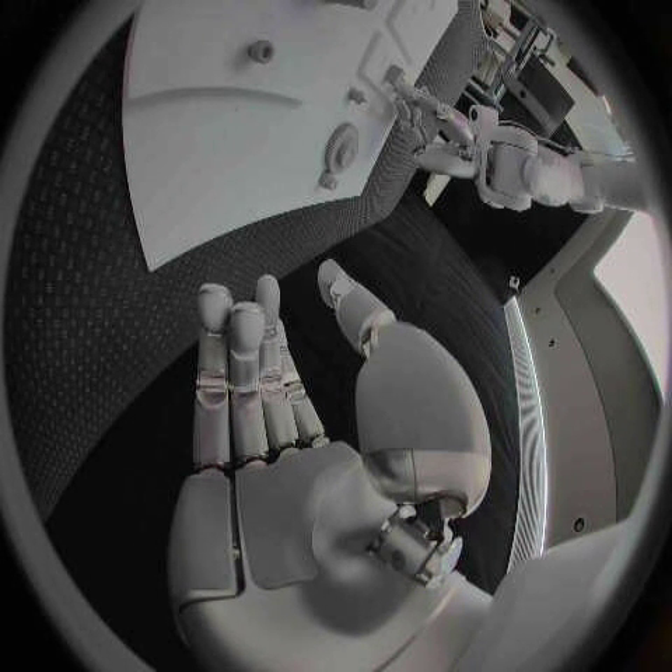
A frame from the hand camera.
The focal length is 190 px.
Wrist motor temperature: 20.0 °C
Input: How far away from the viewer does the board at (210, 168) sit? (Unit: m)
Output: 0.111 m
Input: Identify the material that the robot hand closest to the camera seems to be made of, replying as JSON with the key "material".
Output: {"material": "plastic and metal"}
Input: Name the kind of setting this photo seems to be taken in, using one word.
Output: Workshop
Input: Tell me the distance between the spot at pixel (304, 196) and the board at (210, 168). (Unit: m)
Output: 0.128 m
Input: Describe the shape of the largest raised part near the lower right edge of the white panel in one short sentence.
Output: It is round, like a disc or ring.
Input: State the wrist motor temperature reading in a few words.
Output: 20.0 °C
